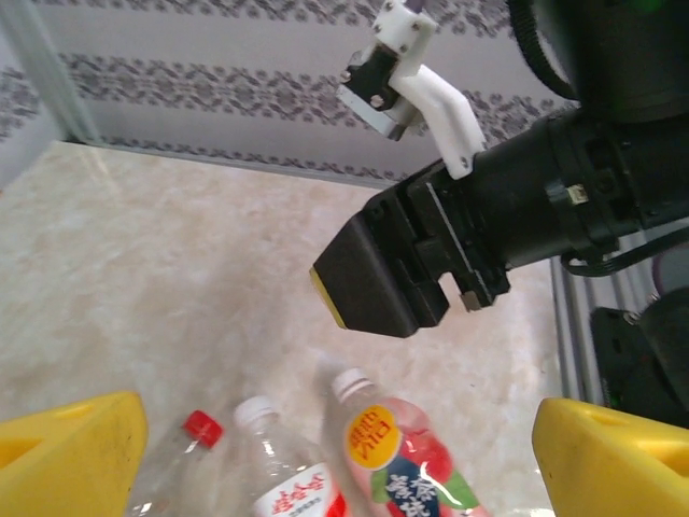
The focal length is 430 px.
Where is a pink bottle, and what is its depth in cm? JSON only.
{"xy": [404, 458], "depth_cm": 28.1}
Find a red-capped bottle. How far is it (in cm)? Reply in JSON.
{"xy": [199, 431], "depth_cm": 31.6}
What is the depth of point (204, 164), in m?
0.59
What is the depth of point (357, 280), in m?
0.19
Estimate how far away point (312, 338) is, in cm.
41.6
